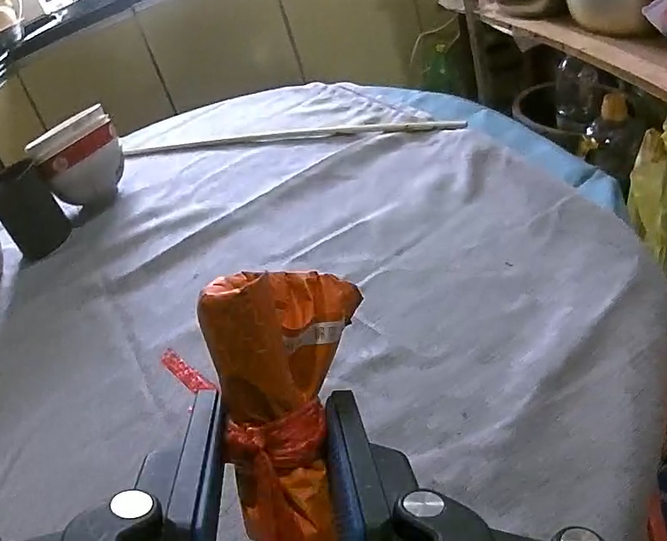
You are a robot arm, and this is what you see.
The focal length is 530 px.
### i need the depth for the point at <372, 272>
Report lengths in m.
0.409 metres.

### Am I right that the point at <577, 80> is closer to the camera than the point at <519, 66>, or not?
Yes.

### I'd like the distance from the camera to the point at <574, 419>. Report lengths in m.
0.270 metres.

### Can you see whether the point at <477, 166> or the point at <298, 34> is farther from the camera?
The point at <298, 34>.

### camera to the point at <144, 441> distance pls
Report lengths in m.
0.328 metres.

